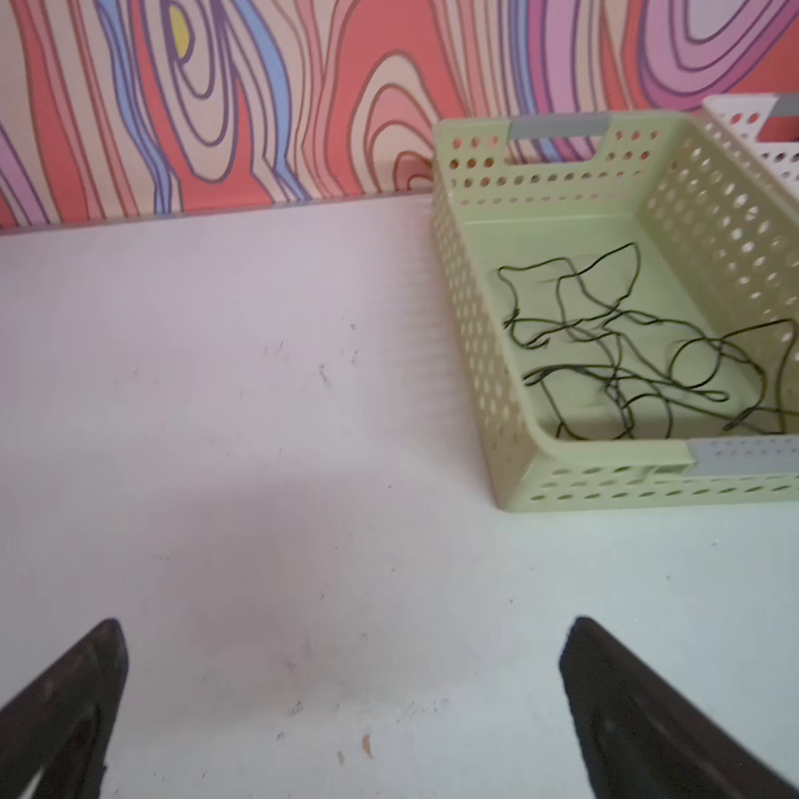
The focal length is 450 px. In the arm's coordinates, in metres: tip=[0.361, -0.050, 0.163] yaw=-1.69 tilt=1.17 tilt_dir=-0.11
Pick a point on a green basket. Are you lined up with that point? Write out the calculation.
Green basket: at (742, 259)
Where the gripper would land if it went straight down: (344, 732)
Error right in the image: about 0.279 m
Error up in the image: about 0.242 m
Image right, in the arm's axes = (cos(yaw), sin(yaw)) = (cos(-1.69), sin(-1.69)) = (-0.119, -0.993)
Image up, in the arm's axes = (-sin(yaw), cos(yaw)) = (0.993, -0.119)
Move = error right * image right + error up * image up = 0.279 * (-0.119, -0.993) + 0.242 * (0.993, -0.119) = (0.207, -0.306) m
Goal = tip + move = (0.361, -0.050) + (0.207, -0.306) = (0.568, -0.356) m
Length of the move = sqrt(0.207^2 + (-0.306)^2) = 0.369 m
Lined up (within 0.02 m)? 0.369 >= 0.02, so no
